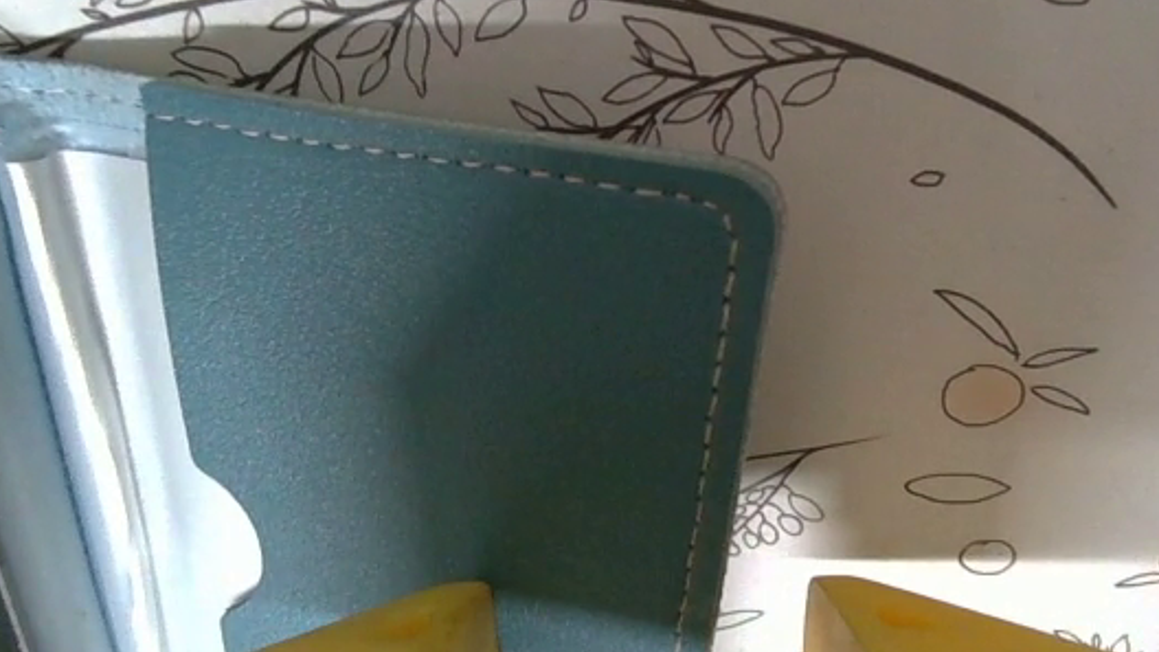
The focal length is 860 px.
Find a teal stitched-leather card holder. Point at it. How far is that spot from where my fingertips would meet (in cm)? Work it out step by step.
Where the fingertips would meet: pixel (651, 617), depth: about 9.3 cm
Teal stitched-leather card holder: pixel (466, 345), depth: about 7.9 cm
Forward = object depth - fingertip depth = 7.9 - 9.3 = -1.4 cm
Right of the fingertips: about -1.7 cm
Down from the fingertips: about -3.1 cm
Total distance = sqrt(forward^2 + right^2 + down^2) = sqrt((-1.4)^2 + (-1.7)^2 + (-3.1)^2) = 3.8 cm
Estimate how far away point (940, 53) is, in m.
0.077
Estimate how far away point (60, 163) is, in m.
0.084
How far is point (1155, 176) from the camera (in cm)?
8.0
